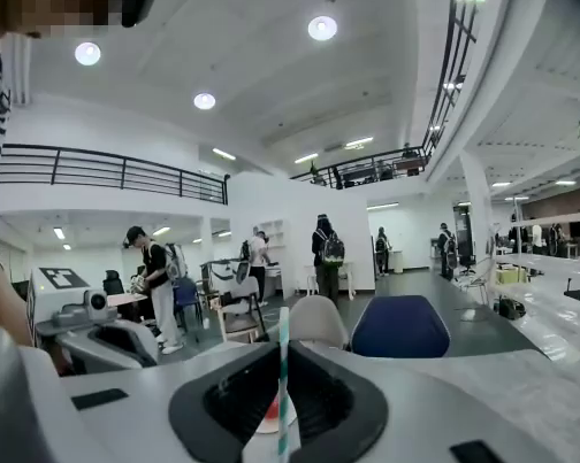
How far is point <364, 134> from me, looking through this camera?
6.65 meters
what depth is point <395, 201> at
4.92 meters
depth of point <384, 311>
0.70 meters
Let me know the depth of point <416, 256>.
4.58 meters
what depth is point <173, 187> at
3.93 meters
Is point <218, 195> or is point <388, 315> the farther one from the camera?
point <218, 195>
